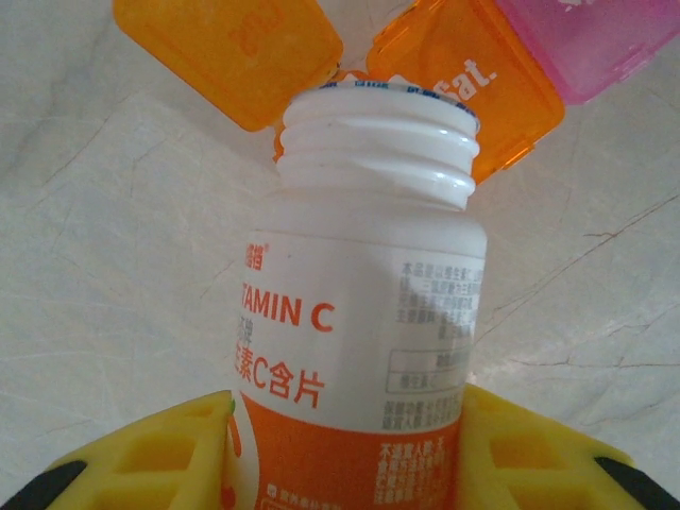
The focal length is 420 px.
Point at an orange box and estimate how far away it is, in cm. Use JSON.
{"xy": [457, 48], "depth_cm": 8.7}
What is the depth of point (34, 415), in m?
0.150
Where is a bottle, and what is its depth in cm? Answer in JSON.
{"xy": [367, 250], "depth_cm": 6.3}
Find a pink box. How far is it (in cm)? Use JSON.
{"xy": [589, 45], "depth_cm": 8.4}
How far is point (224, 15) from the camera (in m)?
0.072
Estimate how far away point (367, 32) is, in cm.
11.0
